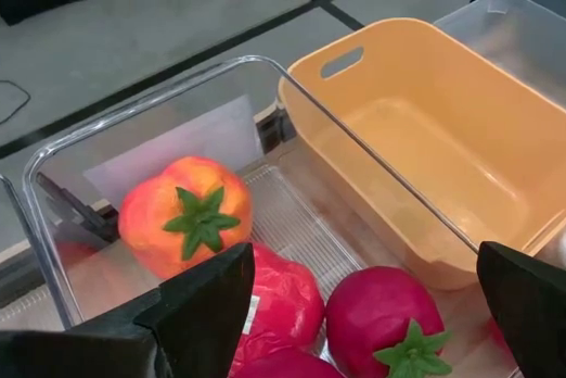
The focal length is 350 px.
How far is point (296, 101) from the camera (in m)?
0.262
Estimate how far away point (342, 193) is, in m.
0.270
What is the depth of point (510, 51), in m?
0.374
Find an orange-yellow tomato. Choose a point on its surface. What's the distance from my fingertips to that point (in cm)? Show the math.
Where the fingertips would meet: at (366, 260), depth: about 11.0 cm
Orange-yellow tomato: at (196, 197), depth: about 20.8 cm
Forward = object depth - fingertip depth = 20.8 - 11.0 = 9.8 cm
Right of the fingertips: about -9.1 cm
Down from the fingertips: about -2.0 cm
Total distance = sqrt(forward^2 + right^2 + down^2) = sqrt(9.8^2 + (-9.1)^2 + (-2.0)^2) = 13.5 cm
